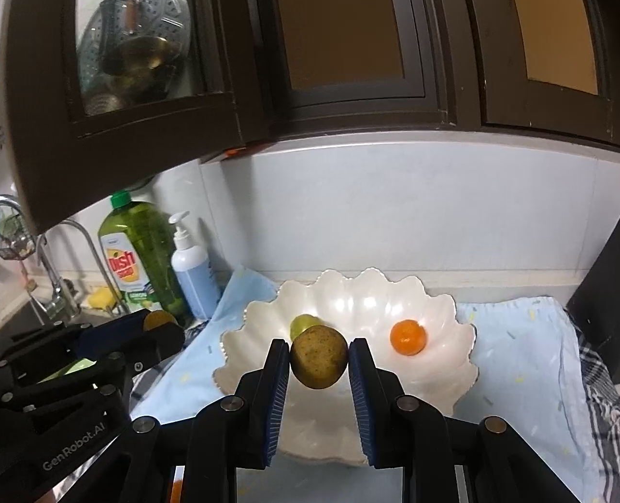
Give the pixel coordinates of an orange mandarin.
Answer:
(407,336)

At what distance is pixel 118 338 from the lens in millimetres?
138

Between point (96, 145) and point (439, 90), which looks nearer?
point (96, 145)

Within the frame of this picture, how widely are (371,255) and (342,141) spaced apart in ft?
0.541

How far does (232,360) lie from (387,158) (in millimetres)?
303

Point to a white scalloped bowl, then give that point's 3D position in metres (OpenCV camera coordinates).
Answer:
(439, 360), at (0.146, 0.122, 0.298)

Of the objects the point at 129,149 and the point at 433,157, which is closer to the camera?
the point at 129,149

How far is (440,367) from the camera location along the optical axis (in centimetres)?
28.9

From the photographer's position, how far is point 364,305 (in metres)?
0.404

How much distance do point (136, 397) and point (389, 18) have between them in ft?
2.285

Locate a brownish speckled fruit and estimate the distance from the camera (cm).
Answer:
(319,357), 11.1 cm

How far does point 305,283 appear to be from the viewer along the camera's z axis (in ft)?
1.381

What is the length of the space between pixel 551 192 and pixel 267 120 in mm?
440

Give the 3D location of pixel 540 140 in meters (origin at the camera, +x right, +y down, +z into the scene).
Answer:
(0.325, -0.165, 0.308)

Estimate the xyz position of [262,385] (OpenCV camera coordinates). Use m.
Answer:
(-0.015, 0.041, 0.084)

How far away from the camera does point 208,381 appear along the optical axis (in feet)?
1.141

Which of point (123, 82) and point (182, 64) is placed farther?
point (182, 64)

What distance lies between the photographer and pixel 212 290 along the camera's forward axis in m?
0.451

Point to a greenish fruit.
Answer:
(302, 323)

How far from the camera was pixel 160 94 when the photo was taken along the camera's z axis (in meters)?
0.337

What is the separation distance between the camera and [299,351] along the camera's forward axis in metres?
0.113
